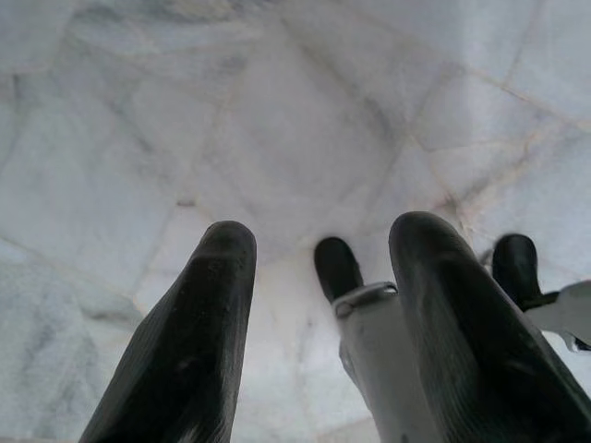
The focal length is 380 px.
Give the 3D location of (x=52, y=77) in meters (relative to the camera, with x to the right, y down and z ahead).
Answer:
(-0.462, -0.271, 0.692)

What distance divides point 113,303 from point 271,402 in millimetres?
339

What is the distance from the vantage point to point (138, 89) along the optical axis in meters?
0.68

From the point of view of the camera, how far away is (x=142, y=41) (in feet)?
2.23

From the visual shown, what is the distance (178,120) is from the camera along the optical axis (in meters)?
0.67

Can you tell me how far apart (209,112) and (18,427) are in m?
0.68

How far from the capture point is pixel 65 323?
68.2 cm

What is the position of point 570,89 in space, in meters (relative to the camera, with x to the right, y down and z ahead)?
(0.475, -0.232, 0.646)

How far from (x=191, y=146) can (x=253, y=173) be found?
0.405ft

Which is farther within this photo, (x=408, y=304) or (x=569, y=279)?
(x=569, y=279)

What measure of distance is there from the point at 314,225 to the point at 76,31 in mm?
574

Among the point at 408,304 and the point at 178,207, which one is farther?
the point at 178,207

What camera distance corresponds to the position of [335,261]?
0.64m

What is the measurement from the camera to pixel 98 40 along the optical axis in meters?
0.69

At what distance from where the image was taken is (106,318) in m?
0.68

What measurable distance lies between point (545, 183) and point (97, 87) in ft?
2.71

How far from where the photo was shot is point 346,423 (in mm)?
661

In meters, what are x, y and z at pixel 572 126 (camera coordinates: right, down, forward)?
(0.479, -0.165, 0.644)

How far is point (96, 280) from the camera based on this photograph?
0.68 meters

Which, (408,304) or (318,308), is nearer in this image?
(408,304)

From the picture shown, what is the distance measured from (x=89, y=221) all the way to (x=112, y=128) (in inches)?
6.95
